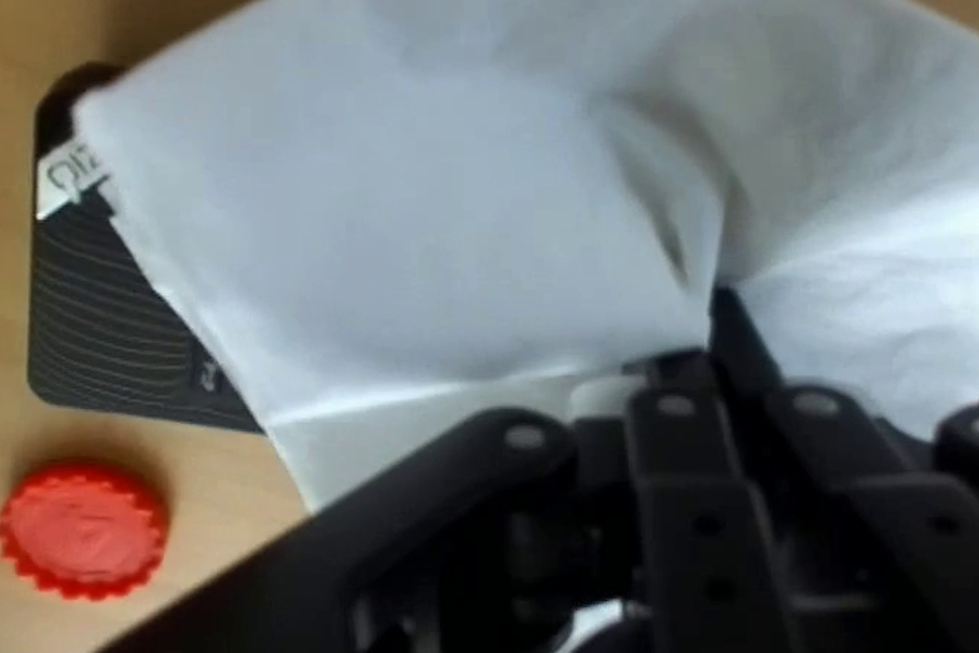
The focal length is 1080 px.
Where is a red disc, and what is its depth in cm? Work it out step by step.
Location: (84, 529)
Edges: (0, 512), (165, 545)
Size in pixels = sqrt((165 - 0)^2 + (545 - 512)^2) = 168 px
Actual size: about 3.2 cm
Distance = focal length * actual size / size in pixels = 1080 * 3.2 / 168 = 20.6 cm
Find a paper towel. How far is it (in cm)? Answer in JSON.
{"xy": [428, 179], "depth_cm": 15.7}
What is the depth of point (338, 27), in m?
0.154
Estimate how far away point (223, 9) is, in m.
0.174
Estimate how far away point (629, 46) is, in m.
0.152
